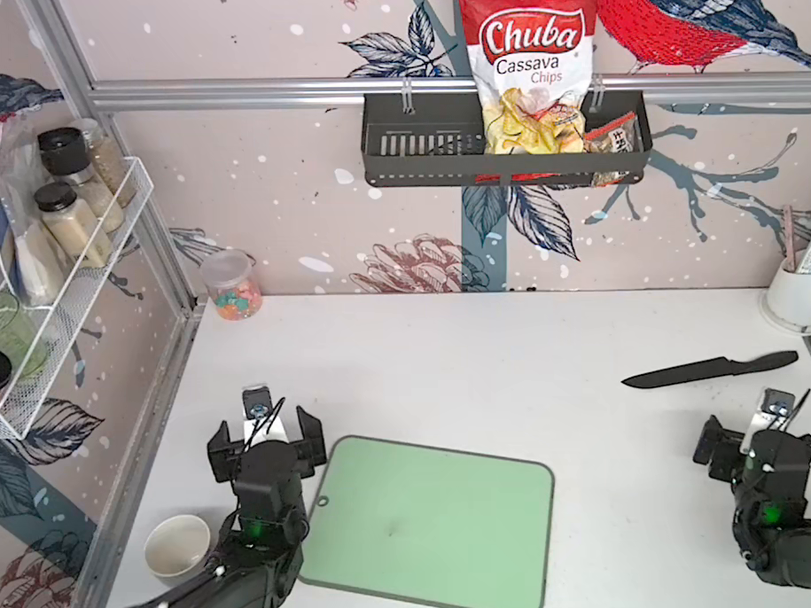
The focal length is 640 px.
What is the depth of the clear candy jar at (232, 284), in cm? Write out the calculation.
Real size ≈ 13.5 cm
Edges: (225, 247), (239, 320)
Apparent size = √((239 - 225)² + (320 - 247)²) = 74 px
Depth = focal length · real size / apparent size = 640 · 13.5 / 74 = 116.8 cm
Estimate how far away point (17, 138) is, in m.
0.70
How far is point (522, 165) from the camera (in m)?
0.89
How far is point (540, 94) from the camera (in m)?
0.86
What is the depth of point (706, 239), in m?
1.21
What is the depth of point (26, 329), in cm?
69.3
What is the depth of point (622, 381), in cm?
109.7
